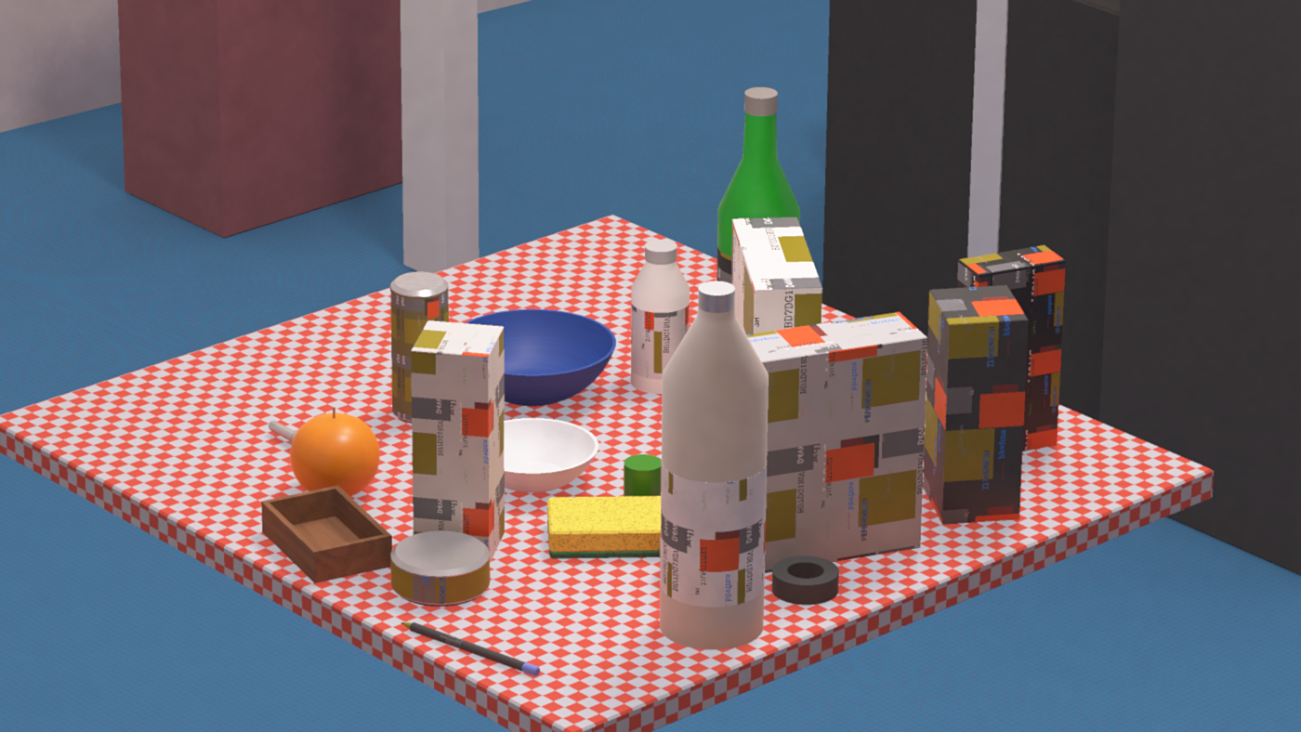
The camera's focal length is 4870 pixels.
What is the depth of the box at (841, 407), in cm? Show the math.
Actual size ≈ 21.1 cm
Endpoints: (835, 322), (854, 558)
Size in the image = √((854 - 835)² + (558 - 322)²) = 237 px
Distance = focal length × actual size / size in the image = 4870 × 21.1 / 237 = 433.6 cm
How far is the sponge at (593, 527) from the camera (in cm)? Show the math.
Actual size ≈ 9.8 cm
Endpoints: (547, 527), (660, 527)
Size in the image = 660 - 547 = 113 px
Distance = focal length × actual size / size in the image = 4870 × 9.8 / 113 = 422.4 cm
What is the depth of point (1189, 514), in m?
6.103
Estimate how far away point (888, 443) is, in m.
4.216
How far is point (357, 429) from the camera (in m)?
4.326
